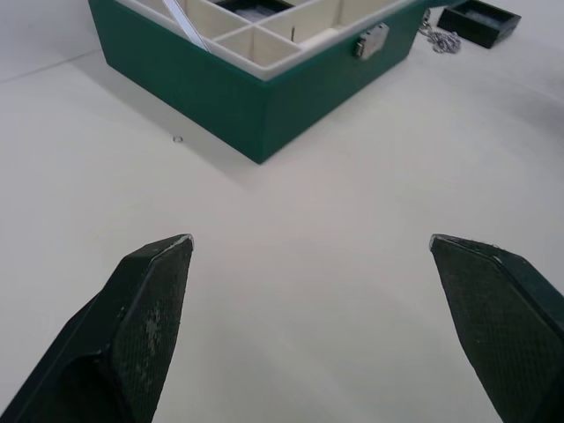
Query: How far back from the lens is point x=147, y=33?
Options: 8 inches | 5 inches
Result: 8 inches
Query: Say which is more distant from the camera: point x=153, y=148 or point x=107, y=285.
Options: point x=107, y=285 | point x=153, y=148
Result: point x=153, y=148
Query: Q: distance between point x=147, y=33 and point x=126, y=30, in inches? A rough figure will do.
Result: 1 inch.
